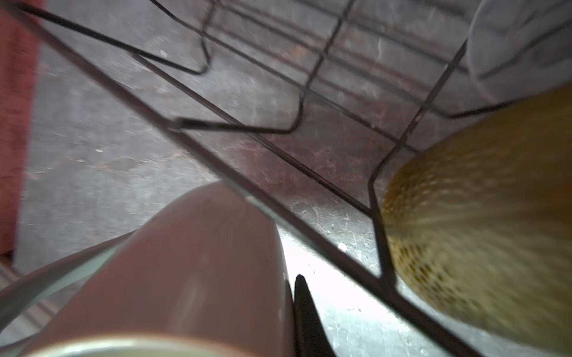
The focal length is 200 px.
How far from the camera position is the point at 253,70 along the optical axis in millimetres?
177

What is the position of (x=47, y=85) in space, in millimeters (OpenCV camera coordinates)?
(-318, -112, 271)

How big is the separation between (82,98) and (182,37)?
0.17 meters

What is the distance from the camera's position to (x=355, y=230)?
0.16 m

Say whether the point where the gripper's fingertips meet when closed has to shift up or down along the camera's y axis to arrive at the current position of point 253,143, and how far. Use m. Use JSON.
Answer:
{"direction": "up", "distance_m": 0.076}

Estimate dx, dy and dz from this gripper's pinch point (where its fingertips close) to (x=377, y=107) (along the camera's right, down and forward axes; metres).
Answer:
(0.072, -0.097, 0.055)

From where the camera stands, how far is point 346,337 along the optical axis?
16.3cm

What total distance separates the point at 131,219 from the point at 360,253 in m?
0.25

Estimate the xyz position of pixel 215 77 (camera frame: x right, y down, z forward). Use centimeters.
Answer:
(-6.3, -8.5, 19.0)

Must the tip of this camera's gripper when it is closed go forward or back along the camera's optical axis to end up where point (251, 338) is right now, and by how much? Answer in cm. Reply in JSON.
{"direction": "back", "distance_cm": 4.3}

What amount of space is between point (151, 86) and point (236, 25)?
0.11 meters

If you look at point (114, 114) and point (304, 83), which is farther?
point (114, 114)

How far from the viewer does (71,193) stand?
262mm

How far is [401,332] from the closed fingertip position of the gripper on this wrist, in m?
0.12

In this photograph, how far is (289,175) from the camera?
0.565 feet

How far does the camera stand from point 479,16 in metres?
0.13

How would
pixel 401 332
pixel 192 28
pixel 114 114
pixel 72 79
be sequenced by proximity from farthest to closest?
pixel 72 79 → pixel 114 114 → pixel 192 28 → pixel 401 332

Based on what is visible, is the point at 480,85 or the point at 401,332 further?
the point at 401,332

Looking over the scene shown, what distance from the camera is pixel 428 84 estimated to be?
0.457 ft

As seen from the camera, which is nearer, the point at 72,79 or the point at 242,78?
the point at 242,78

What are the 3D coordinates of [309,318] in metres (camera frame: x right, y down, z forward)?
(0.008, 0.042, 0.062)

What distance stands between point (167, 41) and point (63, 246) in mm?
291

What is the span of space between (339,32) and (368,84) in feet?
0.15

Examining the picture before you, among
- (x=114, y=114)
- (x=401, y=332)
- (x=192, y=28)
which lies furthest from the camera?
(x=114, y=114)

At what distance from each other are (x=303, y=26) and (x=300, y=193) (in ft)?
0.42

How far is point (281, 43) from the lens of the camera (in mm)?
168

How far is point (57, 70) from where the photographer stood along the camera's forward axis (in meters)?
0.26
